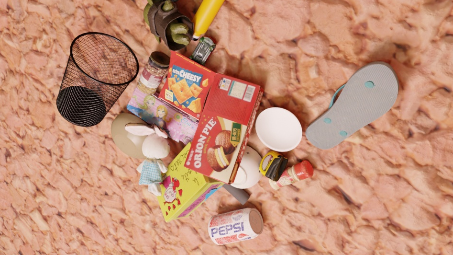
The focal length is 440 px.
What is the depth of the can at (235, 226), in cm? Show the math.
Opposite edges: (208, 232), (263, 221)
Real size ≈ 15.0 cm
Size in pixels = √((263 - 208)² + (232 - 221)²) = 56 px
Depth = focal length · real size / size in pixels = 440 · 15.0 / 56 = 117.9 cm
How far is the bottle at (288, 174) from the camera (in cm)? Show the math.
Opposite edges: (269, 182), (312, 166)
Real size ≈ 11.1 cm
Size in pixels = √((312 - 269)² + (182 - 166)²) = 46 px
Depth = focal length · real size / size in pixels = 440 · 11.1 / 46 = 106.2 cm
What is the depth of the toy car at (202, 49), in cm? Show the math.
Opposite edges: (209, 37), (196, 62)
Real size ≈ 6.9 cm
Size in pixels = √((209 - 196)² + (62 - 37)²) = 28 px
Depth = focal length · real size / size in pixels = 440 · 6.9 / 28 = 108.4 cm
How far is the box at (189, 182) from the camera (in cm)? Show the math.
Opposite edges: (165, 221), (215, 179)
Real size ≈ 17.0 cm
Size in pixels = √((215 - 165)² + (221 - 179)²) = 65 px
Depth = focal length · real size / size in pixels = 440 · 17.0 / 65 = 115.1 cm
